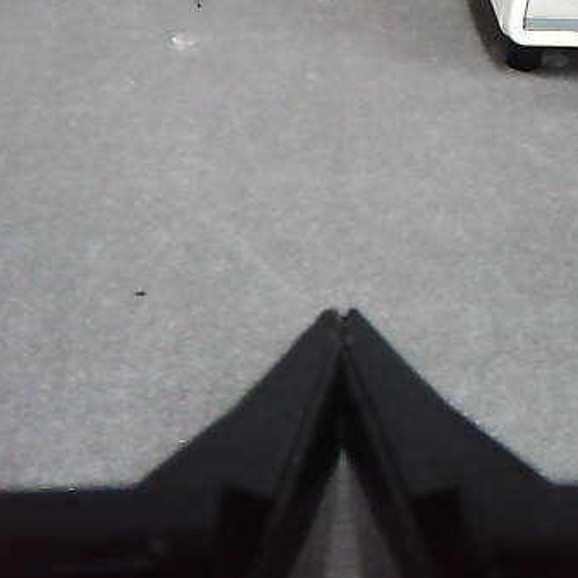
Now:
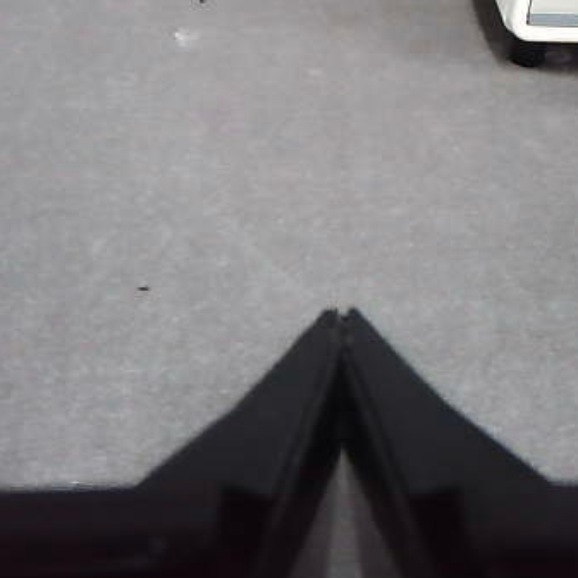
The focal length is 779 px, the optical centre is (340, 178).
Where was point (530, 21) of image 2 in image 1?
[527, 25]
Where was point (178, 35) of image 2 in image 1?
[175, 39]
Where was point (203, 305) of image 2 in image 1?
[200, 310]
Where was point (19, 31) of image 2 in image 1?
[17, 36]
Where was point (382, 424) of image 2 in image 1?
on the gripper
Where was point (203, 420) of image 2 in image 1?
[200, 425]
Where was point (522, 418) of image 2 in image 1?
[518, 423]
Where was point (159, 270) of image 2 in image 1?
[156, 275]
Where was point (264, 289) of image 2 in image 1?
[261, 294]
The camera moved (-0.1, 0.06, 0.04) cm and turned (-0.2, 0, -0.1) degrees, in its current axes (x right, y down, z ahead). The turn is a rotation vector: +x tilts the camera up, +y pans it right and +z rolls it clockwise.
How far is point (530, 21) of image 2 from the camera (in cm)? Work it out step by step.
In image 1: (527, 25)
Lens distortion: small
Without the rotation = (527, 25) rotated by (0.2, 0, 0.1) degrees = (527, 23)
Shift in x = 527 − 530 = -3 px, too small to triangulate
Depth by eye ≈ 38.2 cm
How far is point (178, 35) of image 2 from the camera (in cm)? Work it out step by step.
In image 1: (175, 39)
Lens distortion: small
Without the rotation = (175, 39) rotated by (0.2, 0, 0.1) degrees = (175, 36)
Shift in x = 175 − 178 = -3 px, too small to triangulate
Depth by eye ≈ 42.5 cm
